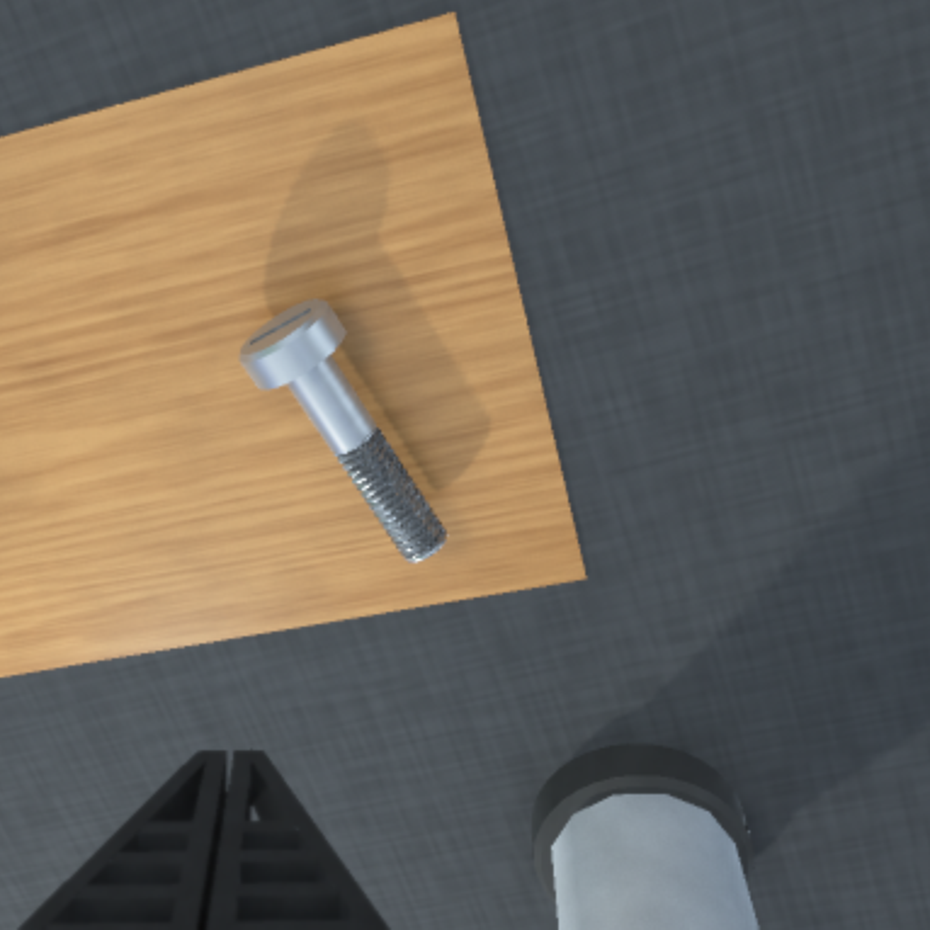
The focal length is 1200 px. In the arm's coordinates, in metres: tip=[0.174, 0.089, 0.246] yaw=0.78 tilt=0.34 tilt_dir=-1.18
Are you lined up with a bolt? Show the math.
Bolt: pixel (343, 421)
Going straight down, the gripper lands at: (370, 211)
Gap right in the image ~ -0.007 m
Gap up in the image ~ -0.071 m
Image right, in the arm's axes = (cos(yaw), sin(yaw)) = (cos(0.78), sin(0.78)) = (0.711, 0.703)
Image up, in the arm's axes = (-sin(yaw), cos(yaw)) = (-0.703, 0.711)
Move = gap right * image right + gap up * image up = -0.007 * (0.711, 0.703) + (-0.071) * (-0.703, 0.711) = (0.045, -0.055) m
Target = tip + move = (0.174, 0.089) + (0.045, -0.055) = (0.219, 0.034) m
Length of the move = sqrt(0.045**2 + (-0.055)**2) = 0.071 m
Lined up (within 0.02 m)? 0.071 >= 0.02, so no
